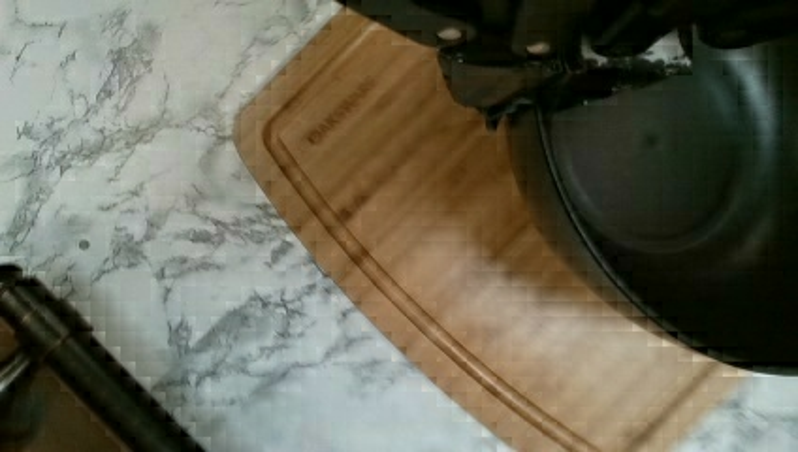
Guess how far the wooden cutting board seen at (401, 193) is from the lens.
About 0.31 metres
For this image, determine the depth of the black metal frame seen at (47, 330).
About 0.25 metres
